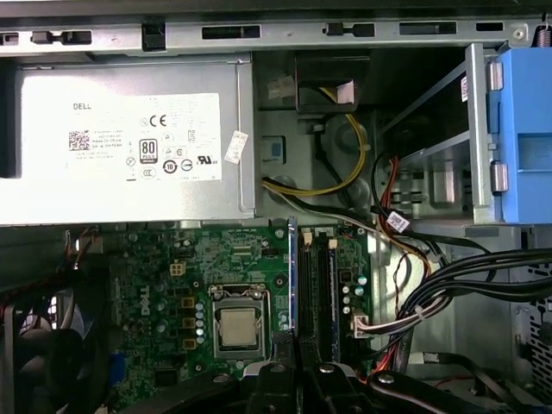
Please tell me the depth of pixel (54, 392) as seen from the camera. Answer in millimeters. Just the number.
197
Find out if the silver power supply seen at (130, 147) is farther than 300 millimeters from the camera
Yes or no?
no
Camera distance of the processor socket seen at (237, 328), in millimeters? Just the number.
299
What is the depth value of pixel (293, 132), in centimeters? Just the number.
31.8
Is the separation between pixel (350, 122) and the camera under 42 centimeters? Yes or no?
yes
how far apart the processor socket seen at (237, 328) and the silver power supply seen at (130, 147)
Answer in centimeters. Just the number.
19.3
